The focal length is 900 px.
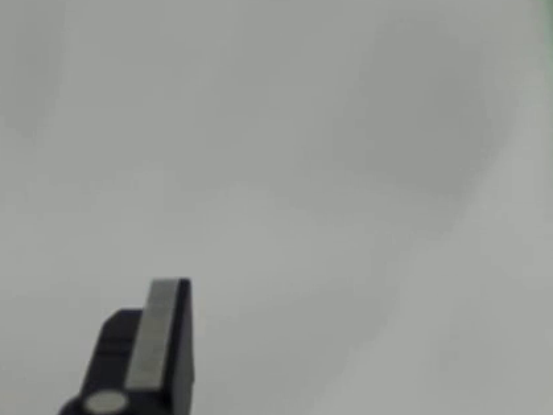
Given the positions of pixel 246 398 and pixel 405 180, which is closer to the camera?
pixel 405 180

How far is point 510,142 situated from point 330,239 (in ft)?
0.154

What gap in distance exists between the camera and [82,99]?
0.696ft

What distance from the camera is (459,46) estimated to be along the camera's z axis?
0.195 metres

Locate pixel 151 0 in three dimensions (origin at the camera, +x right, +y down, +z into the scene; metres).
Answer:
(-0.028, -0.046, 0.202)

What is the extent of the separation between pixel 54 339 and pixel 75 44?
3.10 inches

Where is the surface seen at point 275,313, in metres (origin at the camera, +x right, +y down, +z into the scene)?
(0.000, 0.026, 0.224)

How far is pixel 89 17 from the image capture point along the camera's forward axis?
0.205 meters

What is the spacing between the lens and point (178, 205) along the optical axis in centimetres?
21.8

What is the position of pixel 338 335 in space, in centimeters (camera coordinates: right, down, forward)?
(1.5, 3.1, 22.4)

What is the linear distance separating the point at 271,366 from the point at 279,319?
0.045ft

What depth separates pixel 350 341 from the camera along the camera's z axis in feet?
0.734

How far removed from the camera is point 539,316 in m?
0.214

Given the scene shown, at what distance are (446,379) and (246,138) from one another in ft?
0.254

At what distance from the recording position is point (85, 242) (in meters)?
0.225

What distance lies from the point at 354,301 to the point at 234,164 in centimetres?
4.5

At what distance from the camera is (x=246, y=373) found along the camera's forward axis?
231mm

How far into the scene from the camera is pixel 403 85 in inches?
7.87

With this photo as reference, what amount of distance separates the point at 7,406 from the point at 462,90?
148 millimetres
